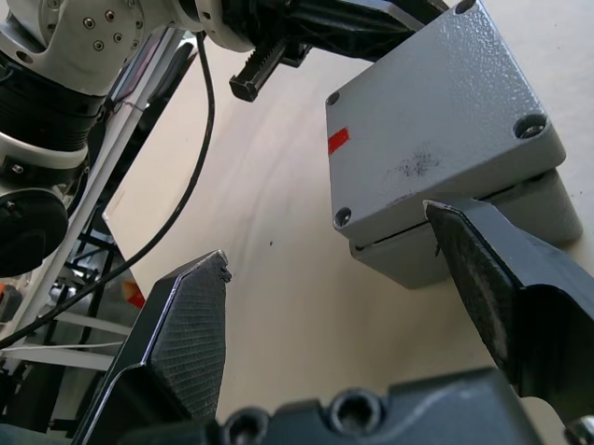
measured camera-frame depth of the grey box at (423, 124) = 11.9 cm.
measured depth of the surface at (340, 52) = 16.8 cm.
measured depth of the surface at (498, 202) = 10.8 cm.
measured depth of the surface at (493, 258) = 6.7 cm.
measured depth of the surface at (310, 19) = 15.8 cm.
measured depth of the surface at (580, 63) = 15.5 cm.
